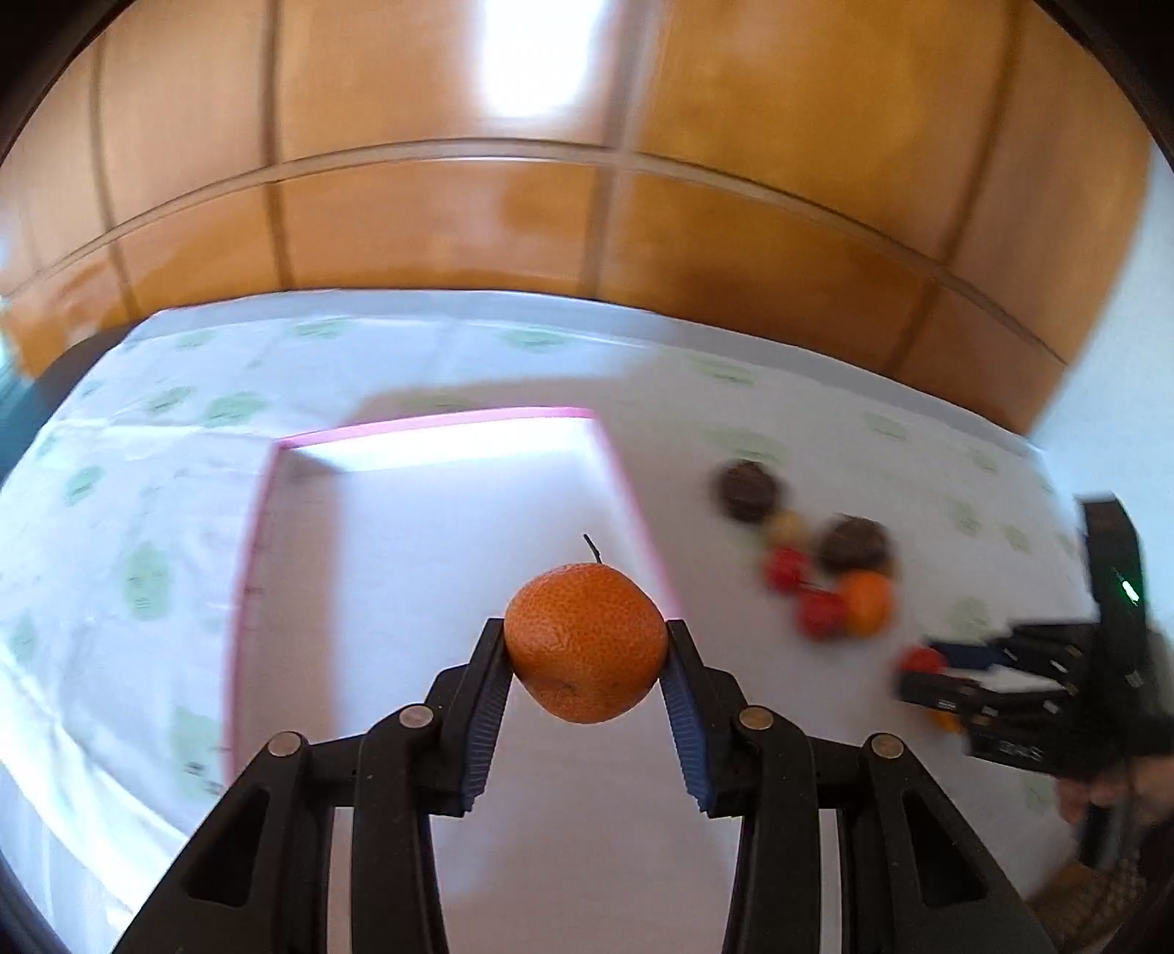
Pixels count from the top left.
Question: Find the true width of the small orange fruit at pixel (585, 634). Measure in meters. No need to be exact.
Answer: It's about 0.04 meters across.

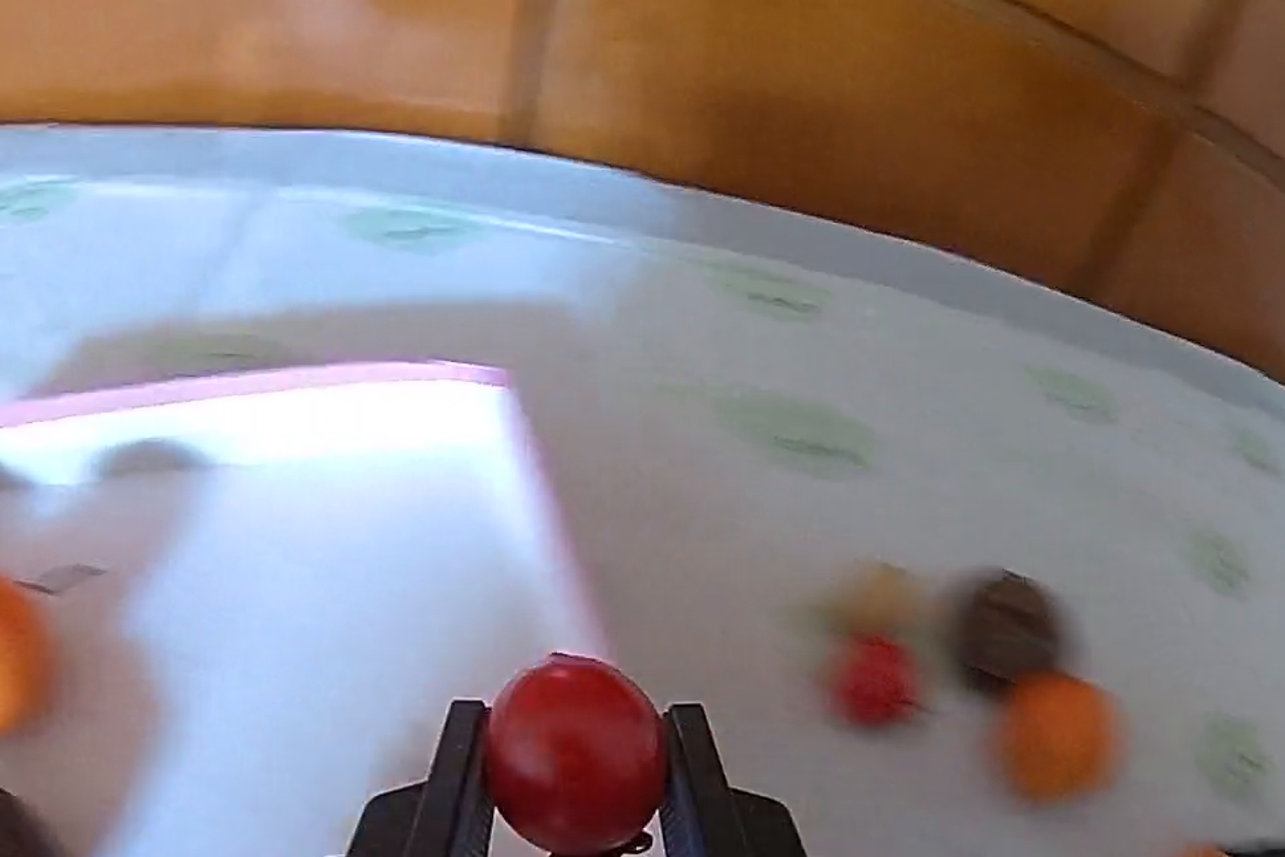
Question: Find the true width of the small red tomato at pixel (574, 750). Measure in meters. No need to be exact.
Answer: It's about 0.02 meters across.

